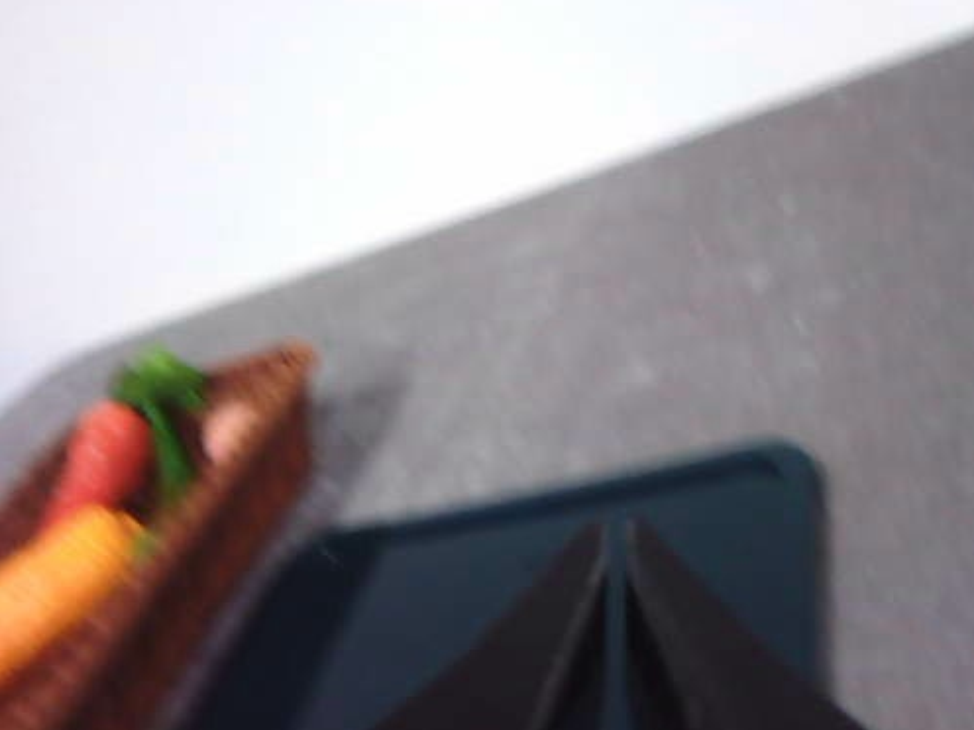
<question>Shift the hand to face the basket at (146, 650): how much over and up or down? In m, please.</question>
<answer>0.201 to the left; 0.195 down</answer>
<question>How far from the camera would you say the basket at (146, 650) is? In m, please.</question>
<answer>0.384</answer>
